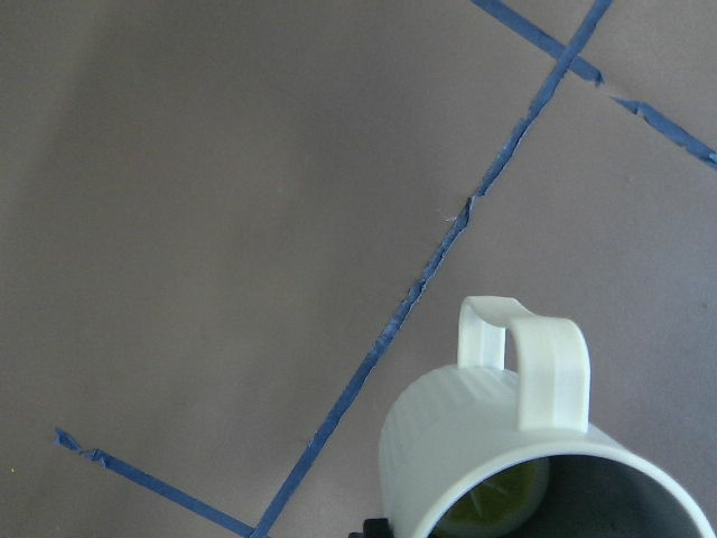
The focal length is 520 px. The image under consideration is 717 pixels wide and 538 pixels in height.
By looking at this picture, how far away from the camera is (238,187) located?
1.110 feet

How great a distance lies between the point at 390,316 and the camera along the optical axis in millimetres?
357

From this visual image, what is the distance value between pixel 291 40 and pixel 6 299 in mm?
252

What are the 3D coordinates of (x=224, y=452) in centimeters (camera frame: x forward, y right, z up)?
(36.8, -9.5, -12.7)

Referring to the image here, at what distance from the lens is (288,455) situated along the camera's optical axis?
37.0cm

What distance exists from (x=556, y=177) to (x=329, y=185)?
0.150 metres

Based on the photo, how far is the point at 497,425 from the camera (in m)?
0.143

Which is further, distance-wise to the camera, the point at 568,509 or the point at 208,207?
the point at 208,207

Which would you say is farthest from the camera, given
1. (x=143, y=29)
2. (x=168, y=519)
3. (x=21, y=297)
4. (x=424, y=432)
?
(x=168, y=519)

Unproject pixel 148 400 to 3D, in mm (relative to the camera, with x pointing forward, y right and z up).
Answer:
(359, -145, -89)

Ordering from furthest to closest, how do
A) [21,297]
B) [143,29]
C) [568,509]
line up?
[21,297]
[143,29]
[568,509]

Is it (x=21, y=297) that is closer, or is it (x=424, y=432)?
(x=424, y=432)

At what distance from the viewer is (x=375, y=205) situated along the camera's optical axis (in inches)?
13.55

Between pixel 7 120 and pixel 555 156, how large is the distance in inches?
13.82

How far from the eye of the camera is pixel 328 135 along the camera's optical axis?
1.100ft

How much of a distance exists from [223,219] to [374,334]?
127 mm

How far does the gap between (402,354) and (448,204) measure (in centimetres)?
10.7

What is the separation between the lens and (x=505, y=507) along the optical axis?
8.02 inches

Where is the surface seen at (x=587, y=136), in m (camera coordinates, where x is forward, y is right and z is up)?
(0.343, 0.150, 0.089)

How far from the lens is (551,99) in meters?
0.338

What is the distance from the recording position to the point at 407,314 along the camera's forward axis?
35.8 cm

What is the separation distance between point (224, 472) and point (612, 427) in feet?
0.922

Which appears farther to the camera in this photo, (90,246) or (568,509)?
(90,246)
